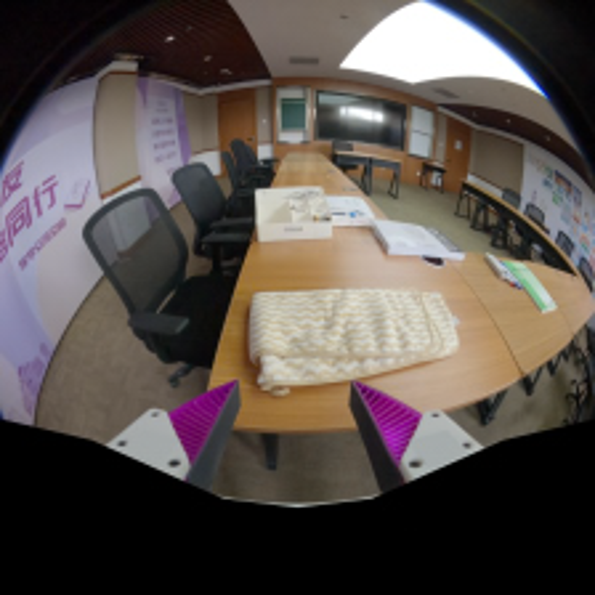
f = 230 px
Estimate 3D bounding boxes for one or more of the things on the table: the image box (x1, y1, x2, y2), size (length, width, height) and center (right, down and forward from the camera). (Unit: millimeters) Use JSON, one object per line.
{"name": "folded cream striped towel", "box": [250, 290, 460, 396], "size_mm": [376, 177, 36], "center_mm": [114, 51, 374]}

